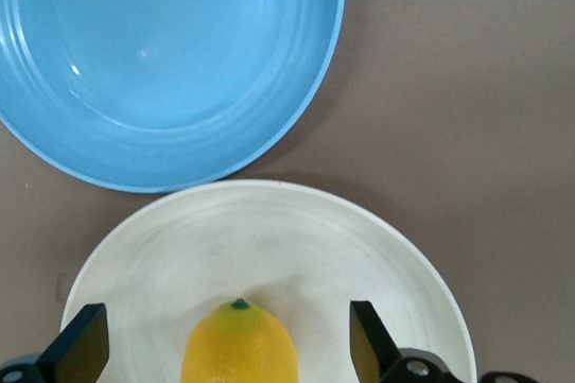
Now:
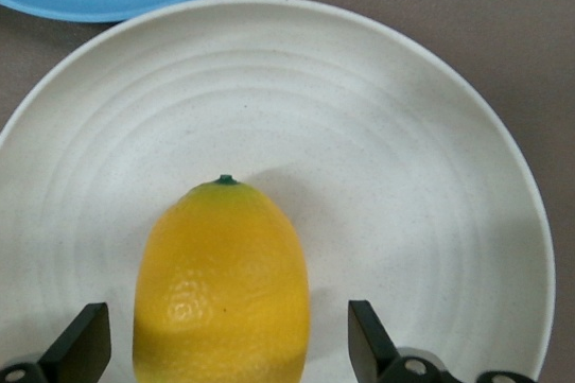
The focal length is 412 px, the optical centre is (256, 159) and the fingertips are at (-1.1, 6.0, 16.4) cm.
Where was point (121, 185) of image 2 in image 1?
[164, 289]
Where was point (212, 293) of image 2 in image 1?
out of view
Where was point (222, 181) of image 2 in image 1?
[237, 306]
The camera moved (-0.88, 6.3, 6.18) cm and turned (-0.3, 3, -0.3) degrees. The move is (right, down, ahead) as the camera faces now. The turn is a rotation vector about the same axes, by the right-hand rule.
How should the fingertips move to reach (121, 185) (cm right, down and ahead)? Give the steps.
In image 1: (164, 289)
Lens distortion: small
Without the rotation = (164, 289) rotated by (0.3, -3, 0.3) degrees = (141, 288)
Parallax in y = 288 - 185 = 103 px
Pixels from centre = 288 - 159 = 129 px
Depth = (focal length × move down - pixels from centre × move ahead) / parallax = (412 × 6.3 - 129 × 6.18) / 103 = (2595.6 - 797.22) / 103 = 1798.38 / 103 = 17.5 cm
Right of the camera = (x - centre x) × depth / focal length = (121 - 256) × 17.5 / 412 = -5.7 cm
Down from the camera = (y - centre y) × depth / focal length = (185 - 159) × 17.5 / 412 = 1.1 cm
Offset = (right, down, depth) - fingertips = (-5.7, 1.1, 17.5) - (-1.1, 6.0, 16.4) = (-4.6, -4.9, 1.1) cm
Would closing now pinch that exact spot? no
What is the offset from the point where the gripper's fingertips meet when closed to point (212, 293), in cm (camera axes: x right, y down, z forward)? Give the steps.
In image 1: out of view, so can't triangulate
Depth by eye ≈ 12.1 cm
Right of the camera = (x - centre x) × depth / focal length = (212 - 256) × 12.1 / 412 = -1.3 cm
Down from the camera = (y - centre y) × depth / focal length = (293 - 159) × 12.1 / 412 = 3.9 cm
Offset = (right, down, depth) - fingertips = (-1.3, 3.9, 12.1) - (-1.1, 6.0, 16.4) = (-0.2, -2.1, -4.3) cm
Would closing now pinch that exact spot? no
